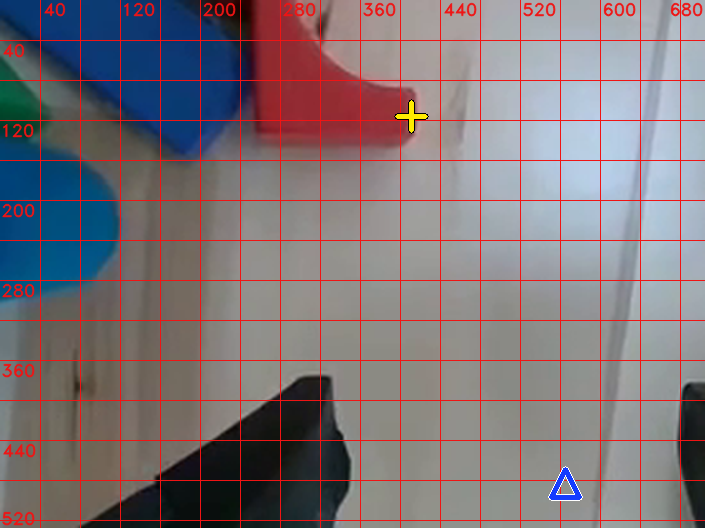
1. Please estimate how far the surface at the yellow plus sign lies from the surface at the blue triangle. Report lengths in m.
0.094
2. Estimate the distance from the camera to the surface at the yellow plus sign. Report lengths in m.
0.156
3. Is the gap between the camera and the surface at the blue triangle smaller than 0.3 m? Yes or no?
Yes.
